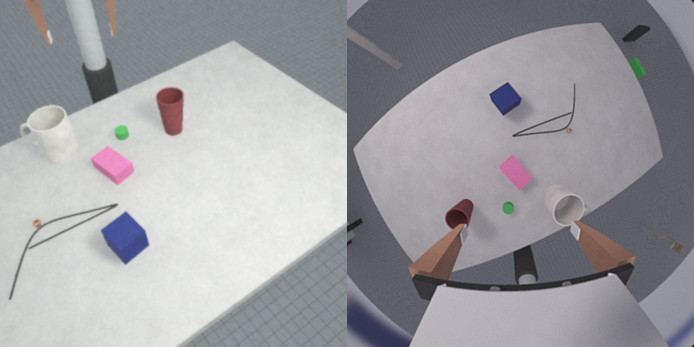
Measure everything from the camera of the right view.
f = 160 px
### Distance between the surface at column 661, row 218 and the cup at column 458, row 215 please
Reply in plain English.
It's about 2.811 meters.

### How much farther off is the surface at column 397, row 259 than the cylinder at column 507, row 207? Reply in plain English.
The gap is 0.976 meters.

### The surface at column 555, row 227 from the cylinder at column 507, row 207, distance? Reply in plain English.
Close to 0.183 meters.

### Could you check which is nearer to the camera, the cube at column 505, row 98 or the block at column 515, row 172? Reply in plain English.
That's the cube.

